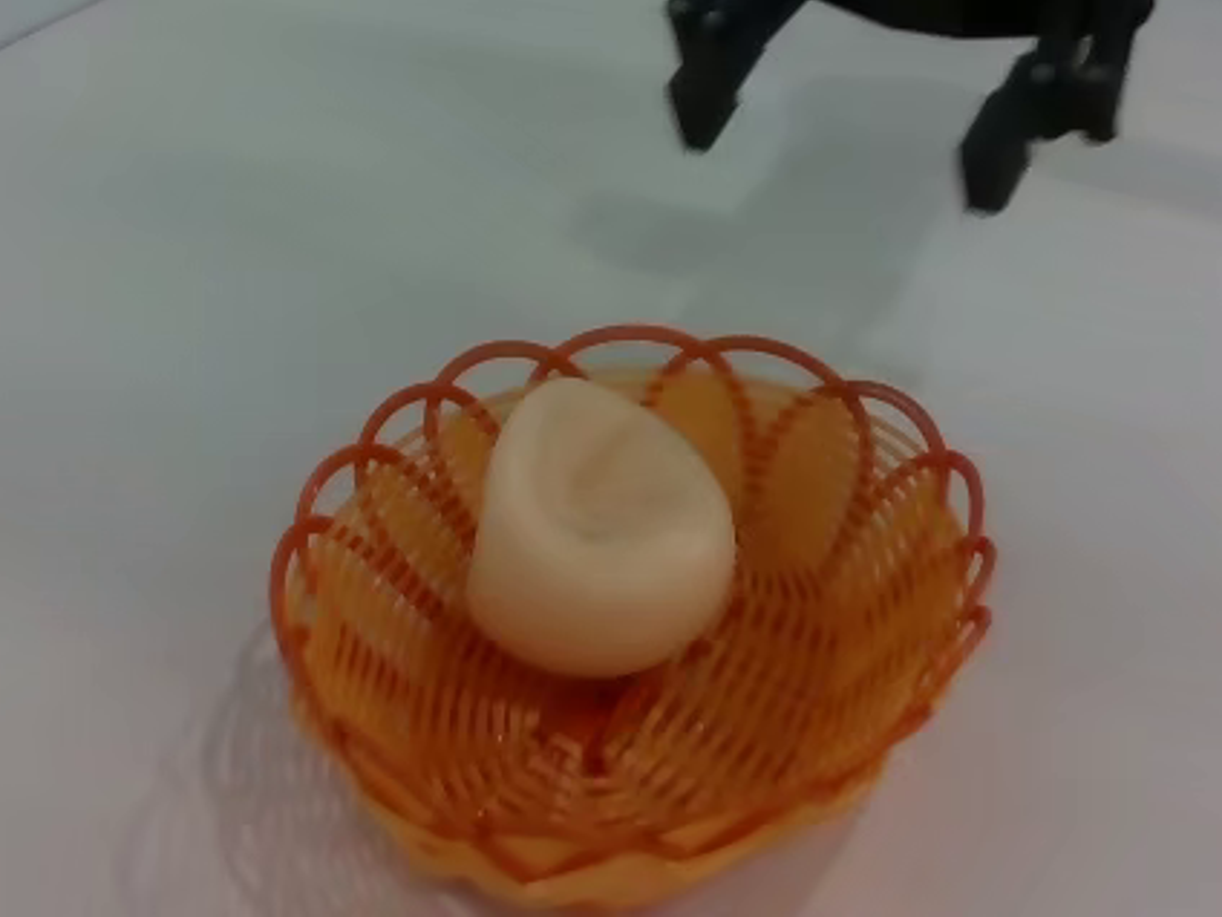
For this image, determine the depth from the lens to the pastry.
34.6 cm.

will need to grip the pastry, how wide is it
About 5.3 cm across.

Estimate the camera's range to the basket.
Its depth is about 34.6 cm.

